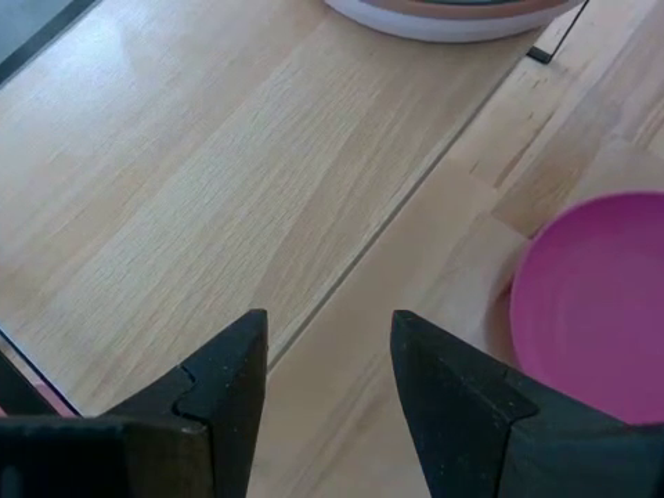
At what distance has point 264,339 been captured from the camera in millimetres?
91

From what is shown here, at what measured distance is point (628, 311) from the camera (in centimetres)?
32.1

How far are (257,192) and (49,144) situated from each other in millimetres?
107

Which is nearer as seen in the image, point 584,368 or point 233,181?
point 233,181

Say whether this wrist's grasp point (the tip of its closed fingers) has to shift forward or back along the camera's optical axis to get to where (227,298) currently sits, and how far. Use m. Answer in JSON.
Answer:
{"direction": "forward", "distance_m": 0.069}

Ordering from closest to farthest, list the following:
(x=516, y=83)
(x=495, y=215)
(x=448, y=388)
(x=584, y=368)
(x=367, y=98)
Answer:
1. (x=448, y=388)
2. (x=367, y=98)
3. (x=584, y=368)
4. (x=495, y=215)
5. (x=516, y=83)

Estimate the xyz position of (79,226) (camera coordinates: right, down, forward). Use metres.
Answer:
(-0.112, -0.010, 0.190)

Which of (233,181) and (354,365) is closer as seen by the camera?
(233,181)

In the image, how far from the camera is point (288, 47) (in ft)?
0.73

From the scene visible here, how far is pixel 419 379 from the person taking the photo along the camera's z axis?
0.290 feet

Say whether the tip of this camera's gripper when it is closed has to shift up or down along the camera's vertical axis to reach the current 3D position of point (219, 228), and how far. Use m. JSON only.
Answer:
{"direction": "up", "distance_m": 0.029}

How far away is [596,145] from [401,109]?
0.789ft

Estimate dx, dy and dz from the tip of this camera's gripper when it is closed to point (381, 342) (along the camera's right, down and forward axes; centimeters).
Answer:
(3.3, 4.6, 20.9)

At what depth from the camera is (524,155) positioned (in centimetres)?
36.8

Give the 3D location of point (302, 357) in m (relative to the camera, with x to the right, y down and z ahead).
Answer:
(-0.022, 0.077, 0.315)

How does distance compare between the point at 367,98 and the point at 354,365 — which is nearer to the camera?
the point at 367,98

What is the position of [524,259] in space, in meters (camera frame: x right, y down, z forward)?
(0.129, 0.007, 0.313)

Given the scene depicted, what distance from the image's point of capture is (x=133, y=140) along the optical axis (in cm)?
20.5

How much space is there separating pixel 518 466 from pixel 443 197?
31.0cm

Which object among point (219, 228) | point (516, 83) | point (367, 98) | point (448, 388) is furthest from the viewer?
point (516, 83)

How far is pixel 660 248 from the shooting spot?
0.34m

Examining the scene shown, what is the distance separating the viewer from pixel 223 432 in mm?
60

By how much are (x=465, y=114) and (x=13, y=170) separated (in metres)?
0.21

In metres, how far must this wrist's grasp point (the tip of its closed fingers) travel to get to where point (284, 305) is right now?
0.07

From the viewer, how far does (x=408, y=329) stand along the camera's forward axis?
0.09 m

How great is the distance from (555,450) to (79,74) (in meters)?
0.25

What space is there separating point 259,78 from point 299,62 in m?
0.02
